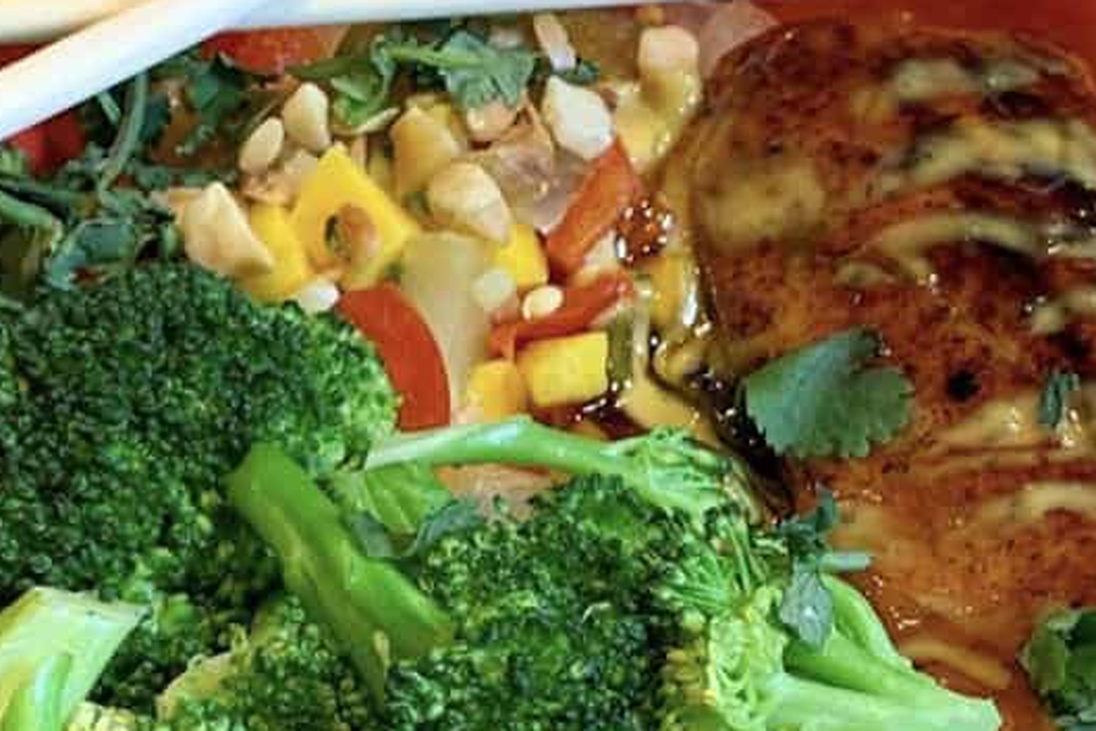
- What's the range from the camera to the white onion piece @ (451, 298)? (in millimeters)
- That's 389 mm.
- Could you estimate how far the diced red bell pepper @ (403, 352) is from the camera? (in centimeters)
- It's roughly 38.0 cm from the lens.
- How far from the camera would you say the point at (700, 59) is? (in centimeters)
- Depth: 42.1 cm.
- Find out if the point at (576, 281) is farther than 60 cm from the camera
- No
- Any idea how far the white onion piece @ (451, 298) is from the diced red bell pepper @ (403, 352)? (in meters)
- Estimated: 0.013 m.
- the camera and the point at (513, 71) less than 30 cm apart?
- No
